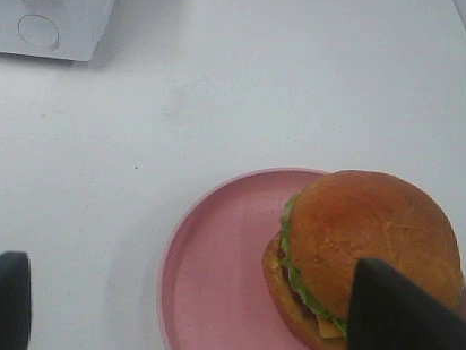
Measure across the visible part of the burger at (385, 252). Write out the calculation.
Real span ≈ 11.6 cm
Endpoints: (269, 288), (453, 232)
Span in the image = √((453 − 269)² + (288 − 232)²) = 192 px
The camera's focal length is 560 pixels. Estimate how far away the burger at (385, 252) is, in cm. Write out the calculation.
Distance = focal length × real span ÷ span in the image = 560 × 11.6 ÷ 192 = 33.8 cm
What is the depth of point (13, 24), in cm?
50.3
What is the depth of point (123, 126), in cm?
49.4
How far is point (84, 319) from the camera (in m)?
0.37
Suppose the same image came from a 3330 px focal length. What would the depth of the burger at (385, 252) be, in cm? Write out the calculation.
Distance = focal length × real span ÷ span in the image = 3330 × 11.6 ÷ 192 = 201.2 cm
